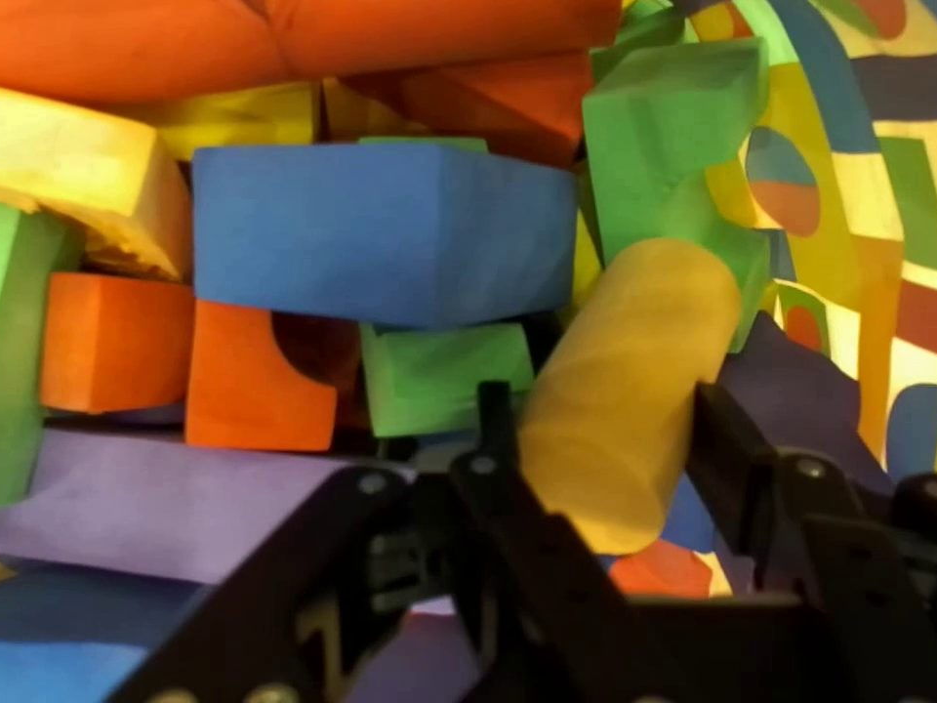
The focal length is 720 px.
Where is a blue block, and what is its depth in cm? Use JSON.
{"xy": [319, 229], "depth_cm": 16.3}
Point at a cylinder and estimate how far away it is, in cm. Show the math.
Pixel: (641, 323)
Edge pixels: (546, 362), (691, 415)
Size in the image = sqrt((691 - 546)^2 + (415 - 362)^2) = 154 px
Actual size: about 3.5 cm
Distance = focal length * actual size / size in the image = 720 * 3.5 / 154 = 16.4 cm
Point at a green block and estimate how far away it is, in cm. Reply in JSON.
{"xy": [672, 127], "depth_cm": 18.0}
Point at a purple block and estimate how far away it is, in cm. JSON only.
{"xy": [163, 503], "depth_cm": 20.4}
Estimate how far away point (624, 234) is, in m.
0.199
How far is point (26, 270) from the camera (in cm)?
18.8
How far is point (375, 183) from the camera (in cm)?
15.6
